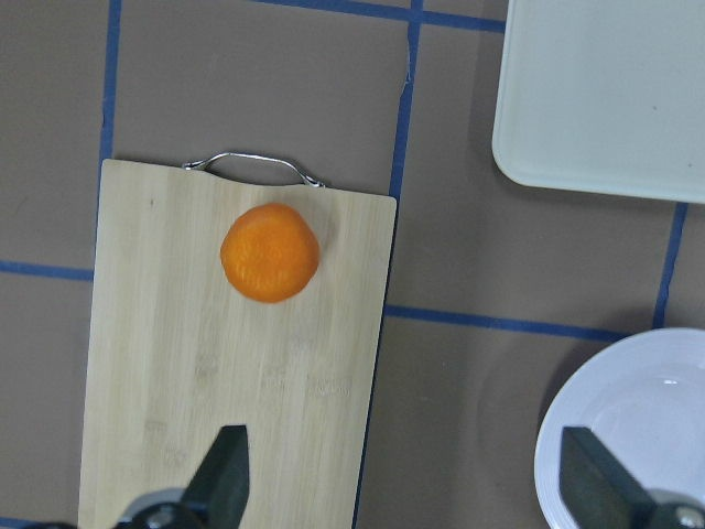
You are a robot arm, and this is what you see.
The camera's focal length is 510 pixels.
Can you tell how far the point at [147, 505] is from the camera? About 0.452 m
Any idea how far the point at [383, 441] is from the orange at [270, 251]? About 0.213 m
Verify: the orange at [270, 251] has smaller depth from the camera than the point at [383, 441]. Yes
What is the depth value of the point at [486, 97]? About 0.418 m
Now find how far the point at [584, 282] is from the point at [594, 241]. About 0.036 m
Along the viewing direction, how far away is the point at [516, 419]? About 0.455 m
